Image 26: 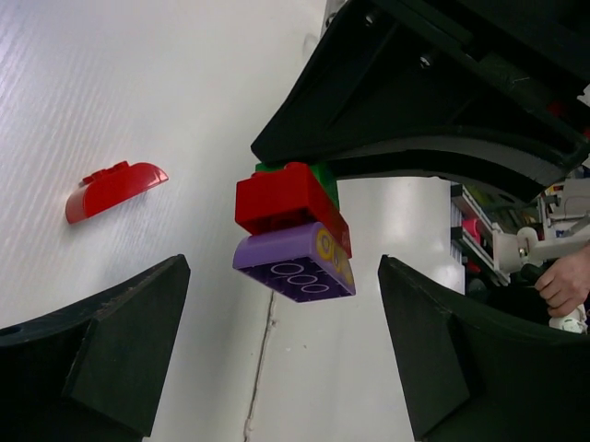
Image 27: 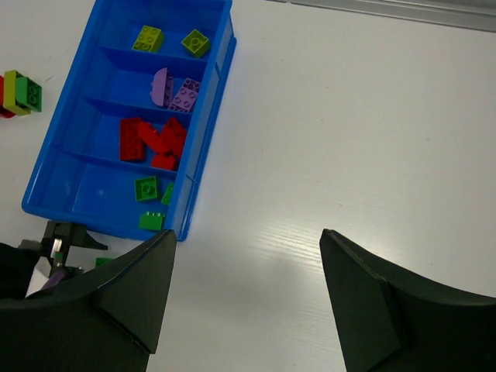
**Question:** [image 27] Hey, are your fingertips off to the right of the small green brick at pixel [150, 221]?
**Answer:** Yes.

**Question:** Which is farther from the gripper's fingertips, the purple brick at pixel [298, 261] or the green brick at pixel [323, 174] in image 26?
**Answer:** The green brick.

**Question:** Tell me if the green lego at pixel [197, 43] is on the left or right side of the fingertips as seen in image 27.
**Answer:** Left.

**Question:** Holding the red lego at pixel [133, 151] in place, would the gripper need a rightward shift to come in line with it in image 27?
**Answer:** No.

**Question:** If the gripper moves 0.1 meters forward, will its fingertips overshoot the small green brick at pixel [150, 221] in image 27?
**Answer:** No.

